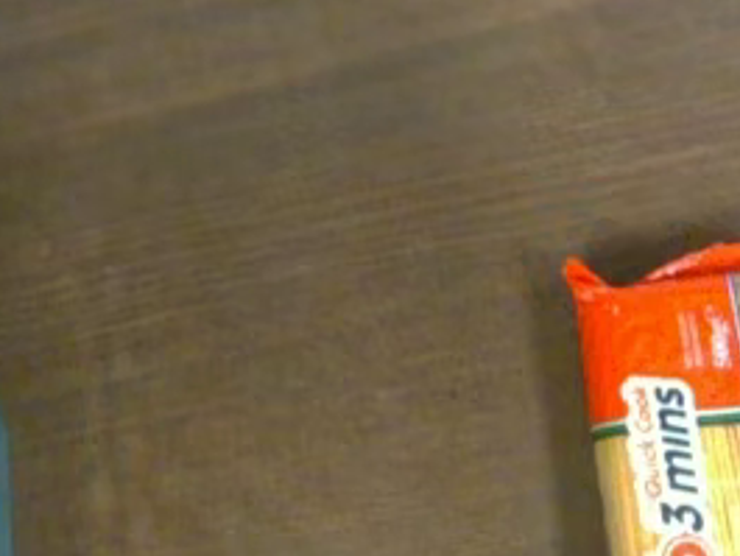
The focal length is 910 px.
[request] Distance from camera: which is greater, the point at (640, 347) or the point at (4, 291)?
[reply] the point at (4, 291)
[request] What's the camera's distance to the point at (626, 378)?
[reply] 0.337m
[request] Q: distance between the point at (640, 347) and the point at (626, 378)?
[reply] 0.013m
